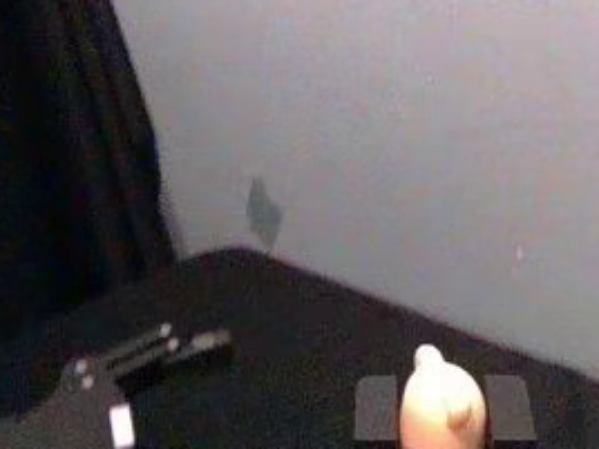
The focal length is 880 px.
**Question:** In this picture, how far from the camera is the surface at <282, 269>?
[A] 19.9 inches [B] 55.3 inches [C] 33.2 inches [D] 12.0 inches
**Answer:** C

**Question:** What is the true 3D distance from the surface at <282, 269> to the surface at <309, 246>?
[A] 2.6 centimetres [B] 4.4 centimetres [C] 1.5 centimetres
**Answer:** B

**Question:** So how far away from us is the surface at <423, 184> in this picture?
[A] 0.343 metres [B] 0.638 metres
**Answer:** B

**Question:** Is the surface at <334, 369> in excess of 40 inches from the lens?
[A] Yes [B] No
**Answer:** B

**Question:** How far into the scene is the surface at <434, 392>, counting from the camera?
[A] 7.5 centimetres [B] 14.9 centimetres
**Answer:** B

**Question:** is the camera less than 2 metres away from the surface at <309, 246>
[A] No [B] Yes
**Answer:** B

